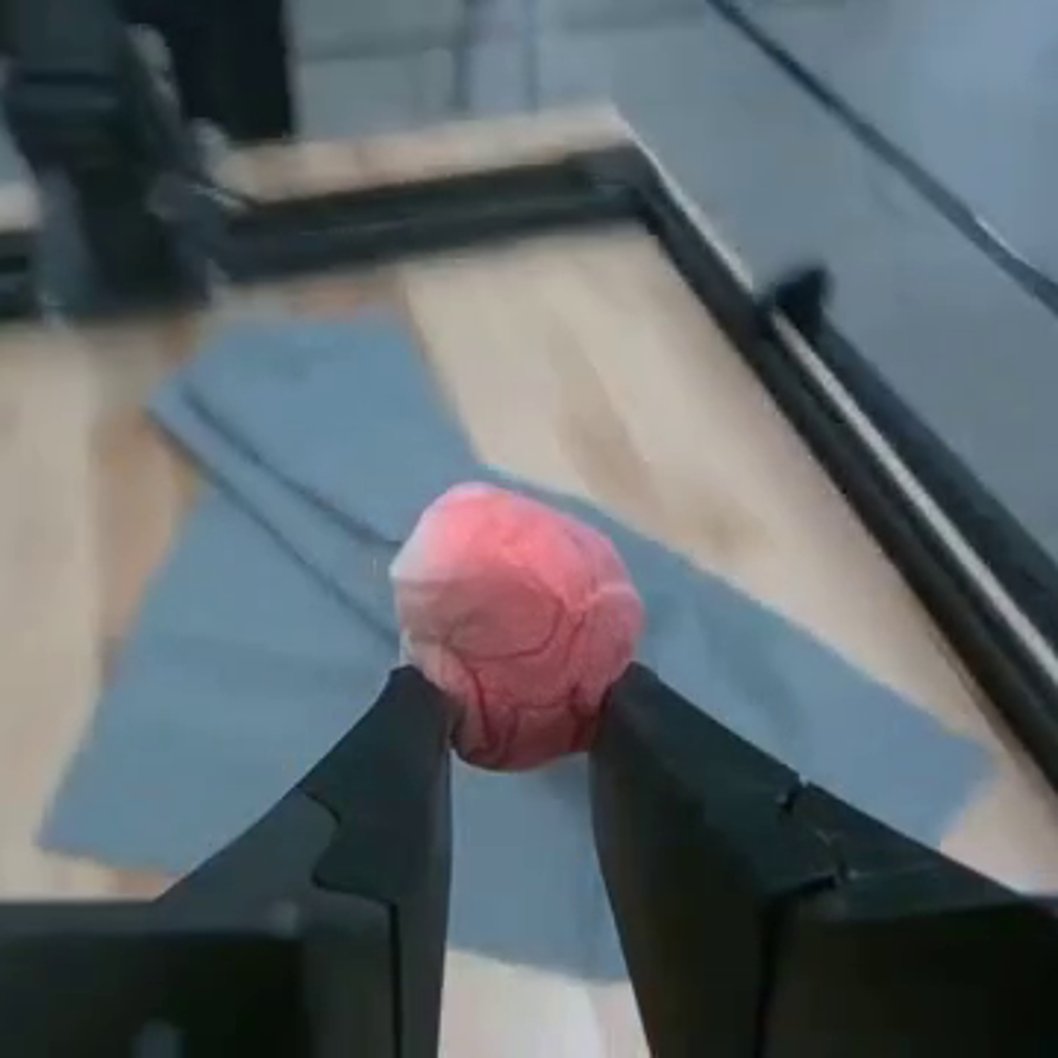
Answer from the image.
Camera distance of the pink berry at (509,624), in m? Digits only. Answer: 0.099
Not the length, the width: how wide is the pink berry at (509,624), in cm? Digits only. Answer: 2.6
